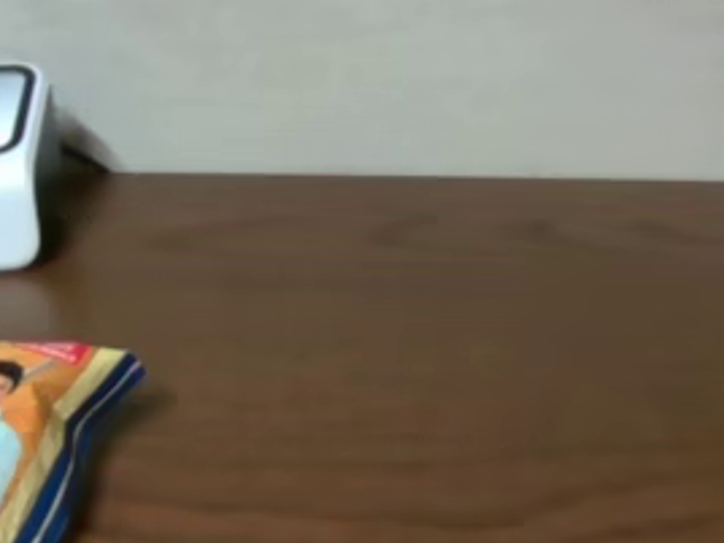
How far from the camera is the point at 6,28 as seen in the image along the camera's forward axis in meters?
0.57

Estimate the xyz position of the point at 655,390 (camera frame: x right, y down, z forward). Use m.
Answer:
(0.135, 0.055, 0.404)

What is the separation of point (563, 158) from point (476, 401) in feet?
0.87

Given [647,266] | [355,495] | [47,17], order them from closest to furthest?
[355,495], [647,266], [47,17]

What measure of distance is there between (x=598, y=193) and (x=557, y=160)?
3.6 cm

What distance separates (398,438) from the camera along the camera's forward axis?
371 millimetres

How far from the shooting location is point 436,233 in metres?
0.54

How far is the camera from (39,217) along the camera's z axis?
0.48m

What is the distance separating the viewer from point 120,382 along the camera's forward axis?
0.34 m

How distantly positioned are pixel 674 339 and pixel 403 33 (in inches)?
10.20

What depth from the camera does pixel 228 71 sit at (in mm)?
581

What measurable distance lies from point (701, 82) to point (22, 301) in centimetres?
44.0

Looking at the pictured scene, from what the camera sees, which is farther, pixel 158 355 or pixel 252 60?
pixel 252 60

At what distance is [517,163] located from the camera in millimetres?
607

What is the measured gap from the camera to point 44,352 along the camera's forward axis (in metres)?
0.33

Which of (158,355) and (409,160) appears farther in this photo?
(409,160)

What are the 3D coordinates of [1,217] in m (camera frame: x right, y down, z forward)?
(-0.196, -0.029, 0.474)

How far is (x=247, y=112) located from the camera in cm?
59.4

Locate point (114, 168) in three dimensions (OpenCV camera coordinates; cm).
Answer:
(-17.4, -7.2, 61.5)

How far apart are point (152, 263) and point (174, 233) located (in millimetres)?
40

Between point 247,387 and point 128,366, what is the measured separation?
7.1 centimetres

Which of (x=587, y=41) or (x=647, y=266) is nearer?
(x=647, y=266)

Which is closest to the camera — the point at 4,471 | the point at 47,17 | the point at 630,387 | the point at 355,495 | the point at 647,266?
the point at 4,471
